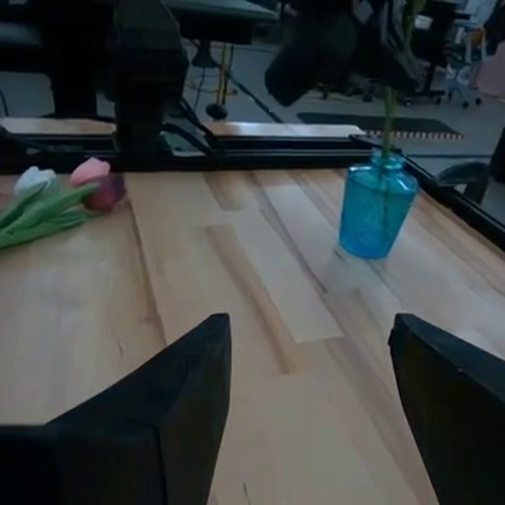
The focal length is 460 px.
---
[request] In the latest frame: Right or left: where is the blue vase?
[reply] Right
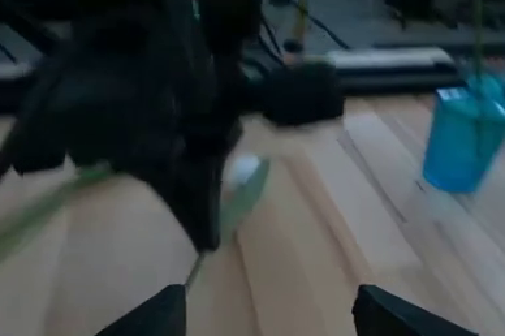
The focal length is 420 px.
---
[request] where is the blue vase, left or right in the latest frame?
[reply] Right
